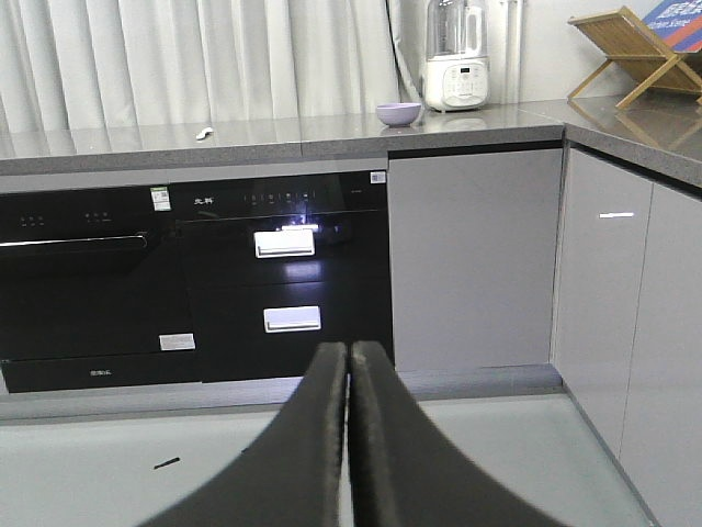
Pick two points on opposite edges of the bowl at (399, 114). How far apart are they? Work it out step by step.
True size ≈ 11.9 cm
Opposite edges: (376, 114), (418, 114)
Apparent size = 418 - 376 = 42 px
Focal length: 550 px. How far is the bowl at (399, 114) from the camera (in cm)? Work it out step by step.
Depth = focal length × true size / apparent size = 550 × 11.9 / 42 = 155.8 cm
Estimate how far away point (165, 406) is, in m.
1.72
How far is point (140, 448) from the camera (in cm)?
158.2
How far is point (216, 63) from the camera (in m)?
1.93
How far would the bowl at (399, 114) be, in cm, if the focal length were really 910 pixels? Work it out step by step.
Depth = focal length × true size / apparent size = 910 × 11.9 / 42 = 257.8 cm
